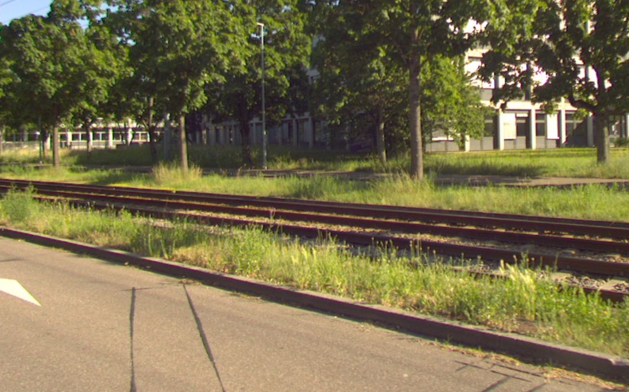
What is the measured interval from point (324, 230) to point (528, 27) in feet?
26.2

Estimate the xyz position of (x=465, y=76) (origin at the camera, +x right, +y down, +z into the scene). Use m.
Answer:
(10.36, -7.93, 42.79)

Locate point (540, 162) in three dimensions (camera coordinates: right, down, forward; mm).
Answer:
(11721, -1673, 32583)

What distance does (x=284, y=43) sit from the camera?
155 feet

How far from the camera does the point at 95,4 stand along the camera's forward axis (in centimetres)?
3239

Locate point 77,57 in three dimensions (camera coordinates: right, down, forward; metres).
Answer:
(-11.64, -6.67, 31.55)

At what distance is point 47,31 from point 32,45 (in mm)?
949

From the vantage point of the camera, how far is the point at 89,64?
31.9 metres

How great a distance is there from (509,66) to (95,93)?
19966 mm

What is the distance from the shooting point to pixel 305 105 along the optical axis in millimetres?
42837

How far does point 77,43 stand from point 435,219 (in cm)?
2501

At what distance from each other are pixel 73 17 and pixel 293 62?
1505 cm

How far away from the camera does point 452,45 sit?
16.2m

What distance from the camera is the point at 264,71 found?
1545 inches

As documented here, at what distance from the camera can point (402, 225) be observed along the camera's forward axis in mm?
11948

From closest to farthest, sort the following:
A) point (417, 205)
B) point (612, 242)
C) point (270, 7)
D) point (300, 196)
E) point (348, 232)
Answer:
1. point (612, 242)
2. point (348, 232)
3. point (417, 205)
4. point (300, 196)
5. point (270, 7)

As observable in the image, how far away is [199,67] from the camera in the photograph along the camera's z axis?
23831mm

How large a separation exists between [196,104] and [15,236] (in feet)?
46.5

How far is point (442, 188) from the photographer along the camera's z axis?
55.7 ft

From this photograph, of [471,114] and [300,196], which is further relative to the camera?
[471,114]

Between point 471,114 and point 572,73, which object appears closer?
point 572,73

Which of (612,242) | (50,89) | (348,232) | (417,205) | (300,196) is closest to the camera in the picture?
(612,242)

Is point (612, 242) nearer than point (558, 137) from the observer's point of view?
Yes
